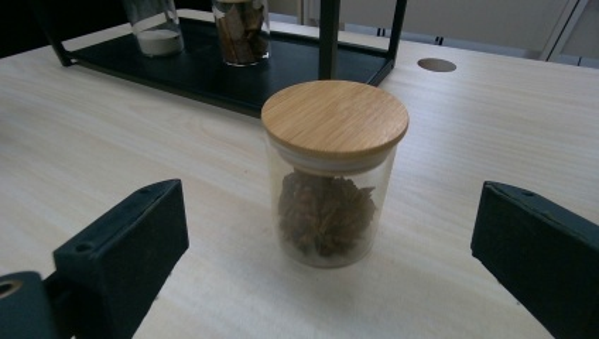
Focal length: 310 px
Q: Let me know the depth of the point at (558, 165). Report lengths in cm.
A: 24.3 centimeters
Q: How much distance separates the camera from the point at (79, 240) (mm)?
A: 51 millimeters
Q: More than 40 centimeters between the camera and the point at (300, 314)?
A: no
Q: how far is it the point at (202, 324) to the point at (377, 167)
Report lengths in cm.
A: 11.5 centimeters
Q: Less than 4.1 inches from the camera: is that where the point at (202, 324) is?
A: no
